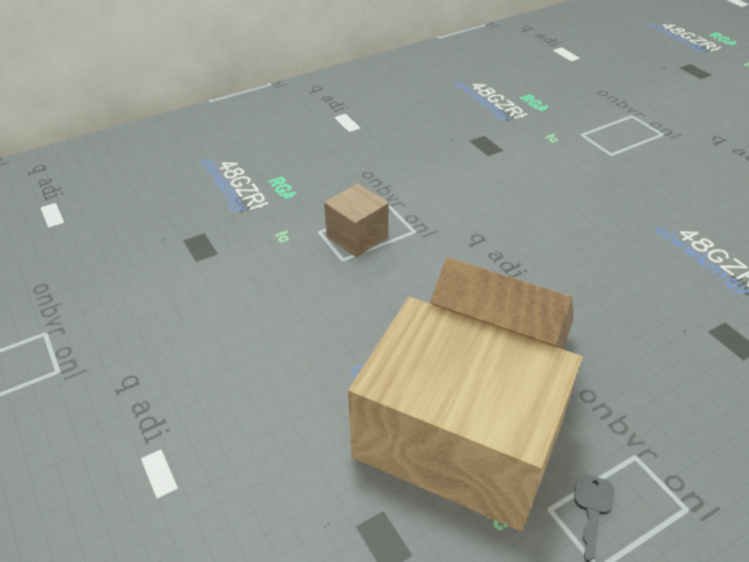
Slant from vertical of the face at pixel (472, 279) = 52 degrees
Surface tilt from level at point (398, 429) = 90 degrees
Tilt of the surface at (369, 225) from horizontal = 90 degrees
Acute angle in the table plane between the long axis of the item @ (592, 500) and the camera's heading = 18 degrees
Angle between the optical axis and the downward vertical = 46 degrees
